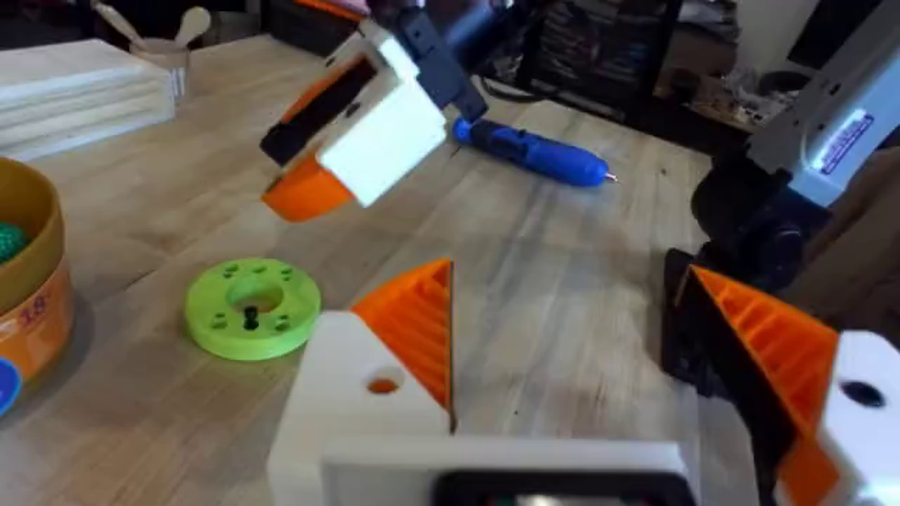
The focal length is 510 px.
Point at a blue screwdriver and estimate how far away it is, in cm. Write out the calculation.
Location: (535, 145)
Endpoints: (527, 169), (538, 135)
Span in pixels = sqrt((538 - 527)^2 + (169 - 135)^2) = 36 px
Real span ≈ 4.6 cm
Distance from the camera = focal length * real span / span in pixels = 510 * 4.6 / 36 = 65.2 cm
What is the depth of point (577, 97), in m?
2.239
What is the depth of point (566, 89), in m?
2.266
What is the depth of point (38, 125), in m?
0.483
